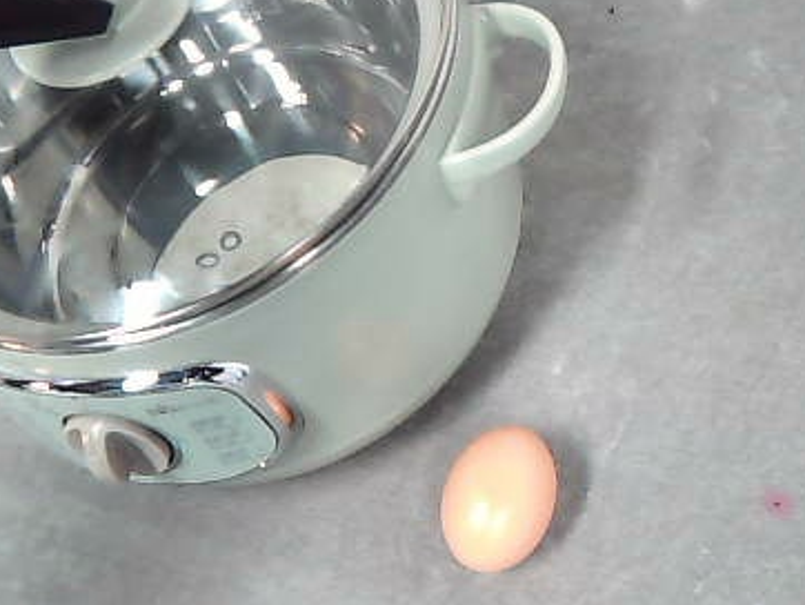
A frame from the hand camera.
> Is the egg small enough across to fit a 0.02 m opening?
No.
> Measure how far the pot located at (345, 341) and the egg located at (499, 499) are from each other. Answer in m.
0.08 m.
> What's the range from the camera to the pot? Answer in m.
0.35 m.
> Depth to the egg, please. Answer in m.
0.37 m.
